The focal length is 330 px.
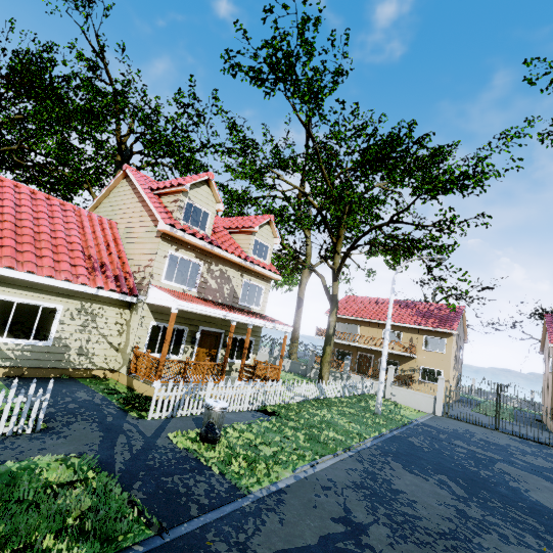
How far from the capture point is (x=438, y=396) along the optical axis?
22.9 meters

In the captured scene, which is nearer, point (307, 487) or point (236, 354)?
point (307, 487)

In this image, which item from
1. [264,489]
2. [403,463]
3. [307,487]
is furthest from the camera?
[403,463]

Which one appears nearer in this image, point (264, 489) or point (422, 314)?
point (264, 489)

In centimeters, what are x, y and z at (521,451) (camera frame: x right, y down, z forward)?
(1168, 834, 1650)

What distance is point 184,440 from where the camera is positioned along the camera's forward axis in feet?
27.1

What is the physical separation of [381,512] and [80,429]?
6.94m

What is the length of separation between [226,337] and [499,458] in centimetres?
1268

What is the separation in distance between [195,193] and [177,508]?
468 inches

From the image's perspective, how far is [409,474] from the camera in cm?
975

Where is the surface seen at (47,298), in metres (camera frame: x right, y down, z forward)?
(-7.72, 0.75, 10.62)

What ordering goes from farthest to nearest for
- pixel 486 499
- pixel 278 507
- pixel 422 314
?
pixel 422 314 > pixel 486 499 > pixel 278 507

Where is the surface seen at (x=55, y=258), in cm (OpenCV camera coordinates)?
(-768, -65, 1093)

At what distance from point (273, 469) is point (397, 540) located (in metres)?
2.88

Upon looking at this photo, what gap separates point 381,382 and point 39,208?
57.5ft

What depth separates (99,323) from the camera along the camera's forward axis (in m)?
12.1

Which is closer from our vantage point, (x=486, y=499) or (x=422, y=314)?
(x=486, y=499)

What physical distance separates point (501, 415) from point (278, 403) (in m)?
26.8

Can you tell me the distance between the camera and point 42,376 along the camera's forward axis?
10.6m

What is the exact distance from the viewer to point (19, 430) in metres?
6.62

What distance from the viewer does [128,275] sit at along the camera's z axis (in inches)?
516

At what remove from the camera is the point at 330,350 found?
24289 millimetres

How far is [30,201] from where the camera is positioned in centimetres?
1183
